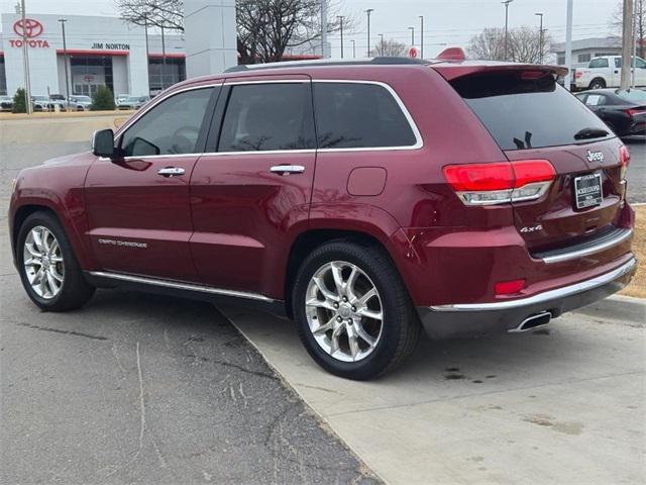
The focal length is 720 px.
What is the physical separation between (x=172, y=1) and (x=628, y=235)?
3045 centimetres

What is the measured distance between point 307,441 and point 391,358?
78 cm

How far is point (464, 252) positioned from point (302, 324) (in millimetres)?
1248

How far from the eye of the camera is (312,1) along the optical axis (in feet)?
94.8

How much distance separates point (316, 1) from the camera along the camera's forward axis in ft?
94.7

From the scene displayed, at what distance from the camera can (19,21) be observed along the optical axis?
251 ft

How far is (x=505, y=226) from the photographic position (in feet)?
12.5

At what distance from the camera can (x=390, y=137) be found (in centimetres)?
415

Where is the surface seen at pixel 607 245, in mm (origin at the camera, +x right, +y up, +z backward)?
(1705, -15, -4340)

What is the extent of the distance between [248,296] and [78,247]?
5.89 ft

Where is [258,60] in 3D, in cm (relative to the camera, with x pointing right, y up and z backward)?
(-283, 803, -3188)

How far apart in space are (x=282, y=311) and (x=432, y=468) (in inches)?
67.0

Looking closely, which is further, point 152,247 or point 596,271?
point 152,247

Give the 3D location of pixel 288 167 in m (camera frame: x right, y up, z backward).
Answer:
(-0.22, 0.46, -4.47)

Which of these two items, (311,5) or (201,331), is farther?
(311,5)

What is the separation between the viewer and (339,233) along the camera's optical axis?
4367 millimetres

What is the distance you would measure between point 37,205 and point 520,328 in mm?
4181

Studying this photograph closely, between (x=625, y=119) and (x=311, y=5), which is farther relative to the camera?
(x=311, y=5)

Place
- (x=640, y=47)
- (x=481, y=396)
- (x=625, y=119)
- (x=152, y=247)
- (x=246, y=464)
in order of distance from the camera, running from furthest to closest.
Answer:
(x=640, y=47), (x=625, y=119), (x=152, y=247), (x=481, y=396), (x=246, y=464)

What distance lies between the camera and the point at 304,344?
15.1 ft

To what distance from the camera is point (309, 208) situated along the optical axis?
14.2 ft

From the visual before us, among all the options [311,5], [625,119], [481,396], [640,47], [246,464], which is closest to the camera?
[246,464]

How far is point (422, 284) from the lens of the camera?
393 cm
